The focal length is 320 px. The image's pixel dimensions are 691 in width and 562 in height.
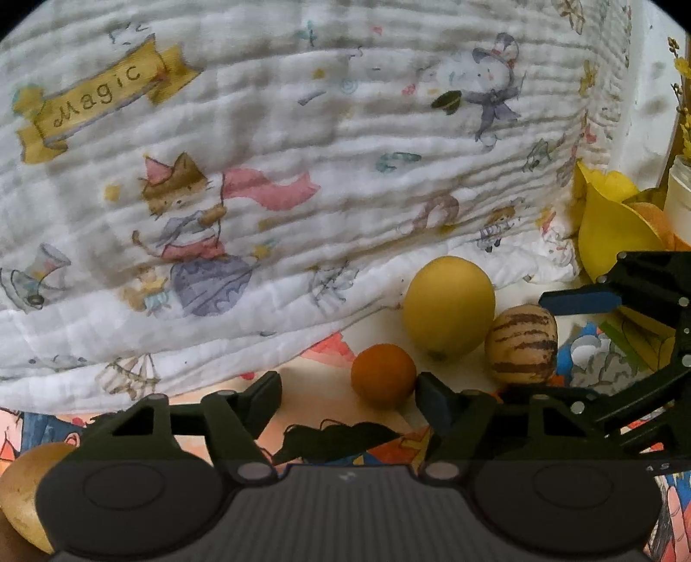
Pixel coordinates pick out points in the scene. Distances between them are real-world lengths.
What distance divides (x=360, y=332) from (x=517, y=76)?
0.186m

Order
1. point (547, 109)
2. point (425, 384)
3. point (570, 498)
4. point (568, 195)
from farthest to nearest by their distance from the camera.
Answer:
point (568, 195)
point (547, 109)
point (425, 384)
point (570, 498)

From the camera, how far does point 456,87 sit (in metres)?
0.126

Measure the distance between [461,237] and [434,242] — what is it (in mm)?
30

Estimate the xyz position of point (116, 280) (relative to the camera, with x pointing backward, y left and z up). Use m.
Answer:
(-0.112, 0.101, 0.009)

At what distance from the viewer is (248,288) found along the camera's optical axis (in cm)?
15.2

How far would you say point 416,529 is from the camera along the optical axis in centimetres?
4.0

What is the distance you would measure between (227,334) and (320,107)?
0.116 m

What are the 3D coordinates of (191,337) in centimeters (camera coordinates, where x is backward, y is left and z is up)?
(-14.4, 7.8, -1.9)

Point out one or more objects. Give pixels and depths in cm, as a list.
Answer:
- small orange fruit (383, 375): 15.2 cm

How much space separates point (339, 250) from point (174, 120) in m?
0.103

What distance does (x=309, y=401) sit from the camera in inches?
6.37

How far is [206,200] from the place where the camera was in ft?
0.372

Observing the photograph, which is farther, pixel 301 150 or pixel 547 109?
pixel 547 109

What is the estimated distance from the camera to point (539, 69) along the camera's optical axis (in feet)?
0.433

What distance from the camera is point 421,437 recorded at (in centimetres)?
14.9

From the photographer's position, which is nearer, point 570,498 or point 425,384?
point 570,498

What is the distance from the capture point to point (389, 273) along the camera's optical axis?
20.0 cm
